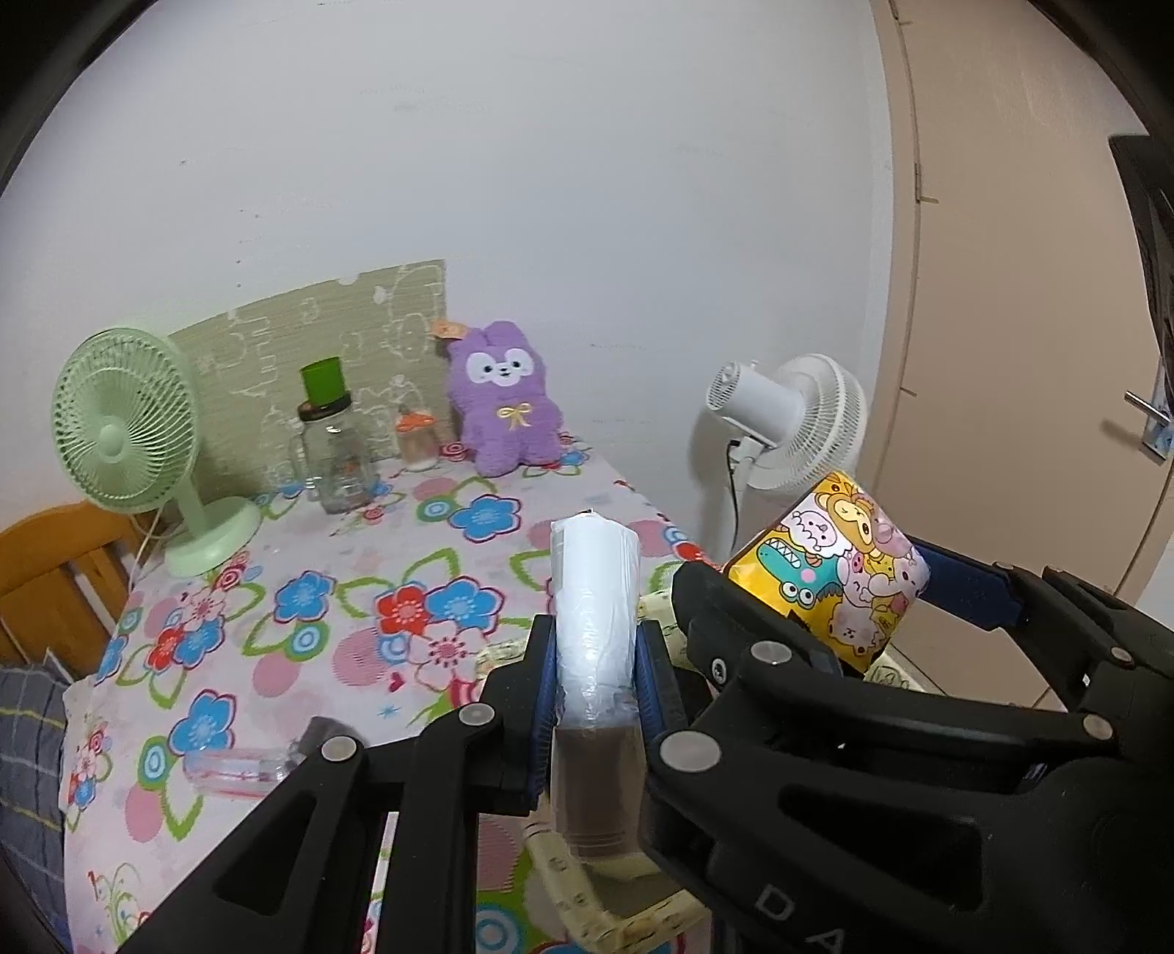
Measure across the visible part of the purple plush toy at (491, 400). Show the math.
Actual size ≈ 11.8 cm
Edges: (458, 410), (544, 386)
Apparent size = √((544 − 458)² + (410 − 386)²) = 89 px
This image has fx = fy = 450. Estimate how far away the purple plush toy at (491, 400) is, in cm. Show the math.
Distance = focal length × actual size ÷ apparent size = 450 × 11.8 ÷ 89 = 59.7 cm
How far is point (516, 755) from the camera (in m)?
0.069
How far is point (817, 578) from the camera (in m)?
0.110
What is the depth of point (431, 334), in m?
0.585
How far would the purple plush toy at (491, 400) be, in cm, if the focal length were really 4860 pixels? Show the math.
Distance = focal length × actual size ÷ apparent size = 4860 × 11.8 ÷ 89 = 644.4 cm
